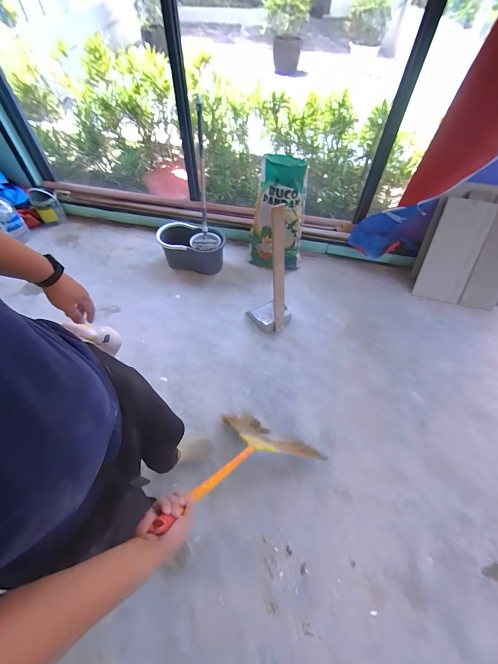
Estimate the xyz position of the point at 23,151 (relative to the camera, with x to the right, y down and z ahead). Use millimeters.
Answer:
(-1501, -1205, 1954)

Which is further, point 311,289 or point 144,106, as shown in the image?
point 144,106

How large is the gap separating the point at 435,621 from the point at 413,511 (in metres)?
0.322

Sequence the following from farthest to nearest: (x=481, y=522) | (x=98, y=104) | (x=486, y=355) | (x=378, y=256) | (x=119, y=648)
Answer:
(x=98, y=104) > (x=378, y=256) > (x=486, y=355) > (x=481, y=522) > (x=119, y=648)

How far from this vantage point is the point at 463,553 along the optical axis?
1123 millimetres

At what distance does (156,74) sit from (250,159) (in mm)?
928

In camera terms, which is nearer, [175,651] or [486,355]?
[175,651]

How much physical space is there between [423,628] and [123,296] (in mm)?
2017

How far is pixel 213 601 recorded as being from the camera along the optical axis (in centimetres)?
102.6

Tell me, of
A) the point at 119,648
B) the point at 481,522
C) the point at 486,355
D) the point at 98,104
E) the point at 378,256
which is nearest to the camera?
the point at 119,648

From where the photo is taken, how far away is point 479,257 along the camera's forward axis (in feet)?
5.711

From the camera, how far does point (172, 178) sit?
96.86 inches

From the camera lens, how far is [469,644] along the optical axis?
977mm

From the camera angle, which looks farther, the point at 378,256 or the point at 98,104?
the point at 98,104

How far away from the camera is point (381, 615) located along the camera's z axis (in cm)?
100.8

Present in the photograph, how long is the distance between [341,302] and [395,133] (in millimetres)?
884

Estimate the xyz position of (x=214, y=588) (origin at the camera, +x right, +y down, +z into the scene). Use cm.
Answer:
(-12.2, 91.2, 104.5)

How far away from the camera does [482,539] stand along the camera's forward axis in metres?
1.145

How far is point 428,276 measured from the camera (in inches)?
71.69

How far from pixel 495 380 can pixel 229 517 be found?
4.766 ft

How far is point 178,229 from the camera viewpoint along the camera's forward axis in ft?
6.535

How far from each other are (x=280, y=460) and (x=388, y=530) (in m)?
0.472

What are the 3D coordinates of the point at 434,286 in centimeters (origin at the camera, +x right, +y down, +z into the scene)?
(114.9, -27.9, 181.7)
